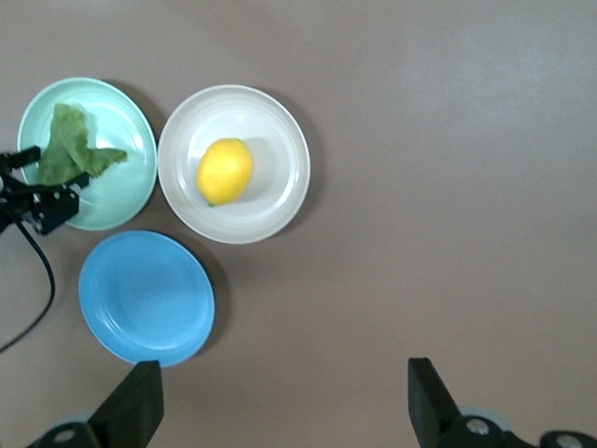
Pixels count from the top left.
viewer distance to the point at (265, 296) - 57.8 cm
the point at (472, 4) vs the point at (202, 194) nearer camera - the point at (472, 4)
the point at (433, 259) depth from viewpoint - 52.8 cm
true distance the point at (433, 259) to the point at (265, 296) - 22.8 cm
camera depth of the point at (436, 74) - 48.7 cm
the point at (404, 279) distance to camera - 54.0 cm
